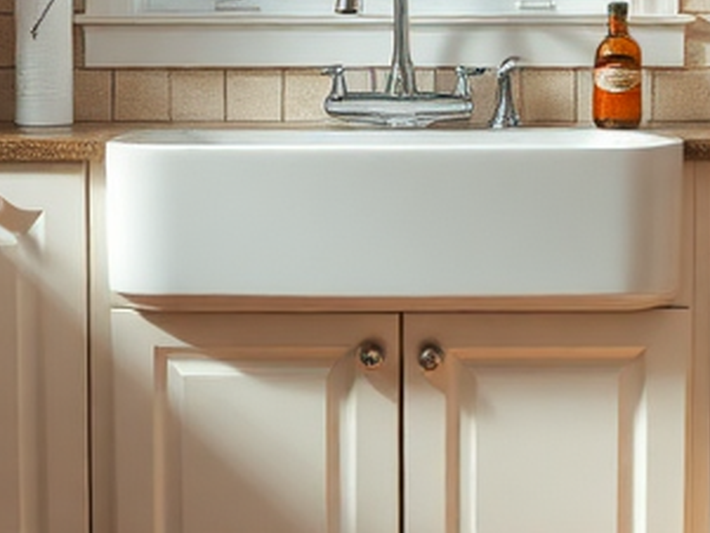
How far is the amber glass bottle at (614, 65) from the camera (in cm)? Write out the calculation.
Edge pixels: (617, 2), (617, 129)
True size ≈ 21.6 cm
Size in the image = 129 − 2 = 127 px
Focal length ≈ 1820 px
Depth = focal length × true size / size in the image = 1820 × 21.6 / 127 = 309.5 cm
